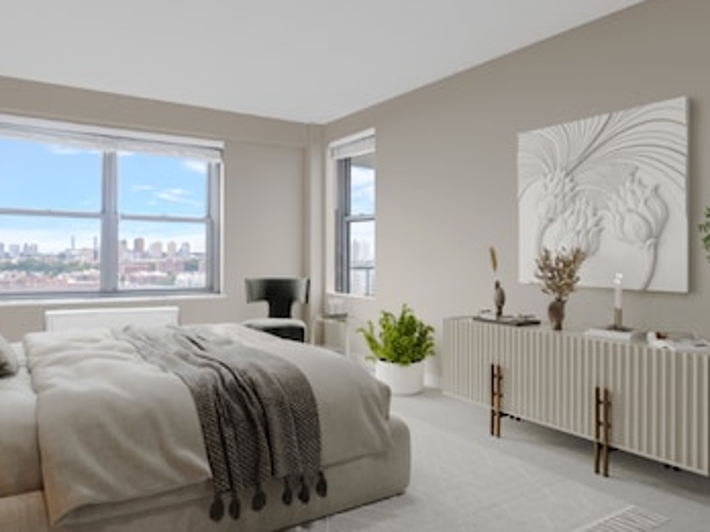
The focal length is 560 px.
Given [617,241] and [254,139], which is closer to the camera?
[617,241]

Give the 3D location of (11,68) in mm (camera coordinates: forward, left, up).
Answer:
(4464, 2821, 1621)

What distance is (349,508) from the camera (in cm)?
261

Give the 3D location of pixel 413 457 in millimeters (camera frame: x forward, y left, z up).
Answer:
(3339, -336, -1133)

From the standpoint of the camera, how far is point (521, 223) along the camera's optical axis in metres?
4.14

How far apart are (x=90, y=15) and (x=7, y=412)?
2647mm

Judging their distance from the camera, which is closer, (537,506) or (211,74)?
(537,506)

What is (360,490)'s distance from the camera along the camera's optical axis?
8.62ft

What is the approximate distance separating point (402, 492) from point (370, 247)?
355cm

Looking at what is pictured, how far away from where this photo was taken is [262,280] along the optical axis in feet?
19.2

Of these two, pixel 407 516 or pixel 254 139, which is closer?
pixel 407 516

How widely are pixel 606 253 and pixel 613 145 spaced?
670 millimetres

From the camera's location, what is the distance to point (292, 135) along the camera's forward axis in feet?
20.7

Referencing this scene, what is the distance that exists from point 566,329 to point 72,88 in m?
4.61

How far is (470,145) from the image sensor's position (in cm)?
461

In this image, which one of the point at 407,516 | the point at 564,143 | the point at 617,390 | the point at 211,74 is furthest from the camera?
the point at 211,74

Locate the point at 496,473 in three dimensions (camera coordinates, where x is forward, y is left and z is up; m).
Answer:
(3.09, -0.76, -1.13)

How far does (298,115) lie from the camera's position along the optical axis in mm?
6066

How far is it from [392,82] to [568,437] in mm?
3192

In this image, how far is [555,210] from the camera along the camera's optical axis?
389cm

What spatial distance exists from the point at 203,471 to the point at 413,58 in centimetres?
345

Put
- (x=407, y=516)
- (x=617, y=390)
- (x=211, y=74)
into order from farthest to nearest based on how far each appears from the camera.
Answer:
1. (x=211, y=74)
2. (x=617, y=390)
3. (x=407, y=516)

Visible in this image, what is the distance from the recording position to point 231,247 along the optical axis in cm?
607
